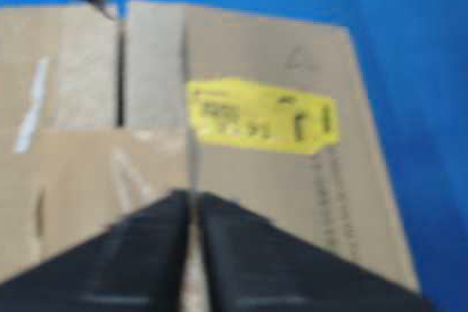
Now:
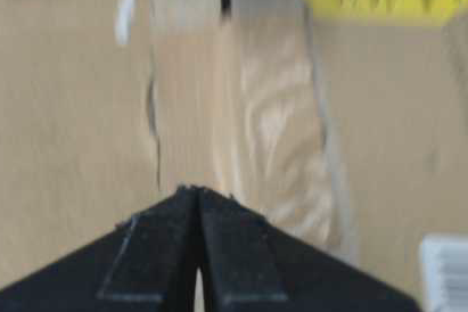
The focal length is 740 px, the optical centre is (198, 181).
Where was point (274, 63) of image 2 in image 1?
[158, 178]
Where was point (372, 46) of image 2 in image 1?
[248, 168]
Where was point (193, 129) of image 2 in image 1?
[77, 232]
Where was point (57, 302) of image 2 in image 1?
on the gripper
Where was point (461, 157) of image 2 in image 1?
hidden
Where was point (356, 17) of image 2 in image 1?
[236, 143]
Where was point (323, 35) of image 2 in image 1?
[205, 157]
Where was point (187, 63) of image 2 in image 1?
[78, 173]
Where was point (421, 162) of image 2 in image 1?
hidden
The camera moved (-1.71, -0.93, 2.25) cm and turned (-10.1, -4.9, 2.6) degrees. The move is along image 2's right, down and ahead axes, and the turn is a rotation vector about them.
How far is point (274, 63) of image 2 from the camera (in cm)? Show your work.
In image 1: (158, 178)
Lens distortion: small
Corrected for the turn = (158, 178) rotated by (10.1, 4.9, -2.6) degrees = (218, 47)
Disparity in x = 218 - 274 = -56 px
Pixels from centre = 218 - 198 = 20 px
Depth = (focal length × move right - pixels from centre × move ahead) / disparity = (740 × (-1.71) - 20 × 2.25) / (-56) = (-1265.4 - 45) / (-56) = -1310.4 / (-56) = 23.4 cm
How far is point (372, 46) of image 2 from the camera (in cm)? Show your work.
In image 1: (248, 168)
Lens distortion: small
Corrected for the turn = (248, 168) rotated by (10.1, 4.9, -2.6) degrees = (310, 31)
Disparity in x = 310 - 372 = -62 px
Pixels from centre = 310 - 198 = 112 px
Depth = (focal length × move right - pixels from centre × move ahead) / disparity = (740 × (-1.71) - 112 × 2.25) / (-62) = (-1265.4 - 252) / (-62) = -1517.4 / (-62) = 24.5 cm
